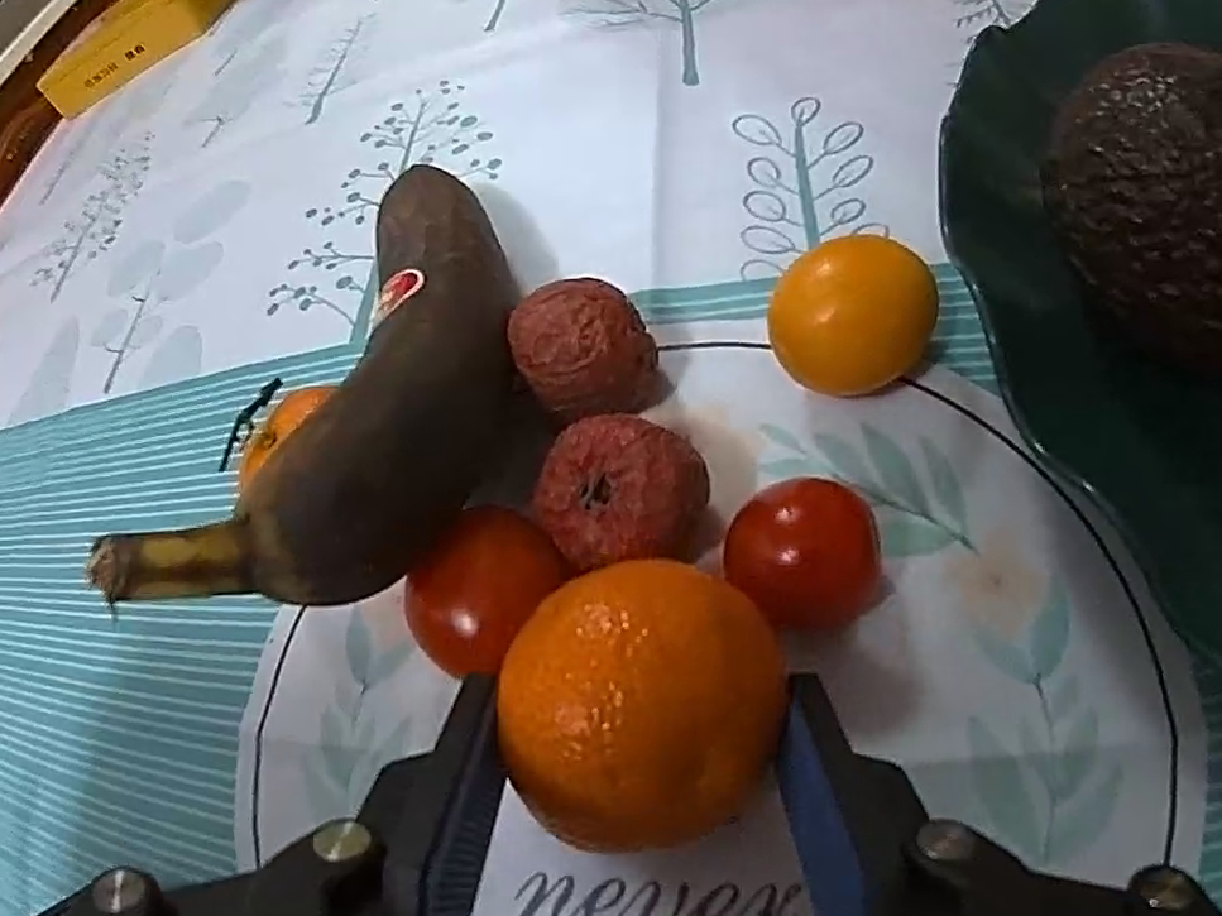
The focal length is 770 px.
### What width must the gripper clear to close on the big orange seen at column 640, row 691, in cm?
4.1 centimetres.

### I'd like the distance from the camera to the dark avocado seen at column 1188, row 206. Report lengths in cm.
9.9 centimetres.

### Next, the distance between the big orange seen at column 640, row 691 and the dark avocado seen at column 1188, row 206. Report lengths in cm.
11.8 centimetres.

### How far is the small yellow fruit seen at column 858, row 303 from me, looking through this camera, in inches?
5.4 inches.

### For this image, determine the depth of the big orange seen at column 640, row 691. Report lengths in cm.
9.8 centimetres.

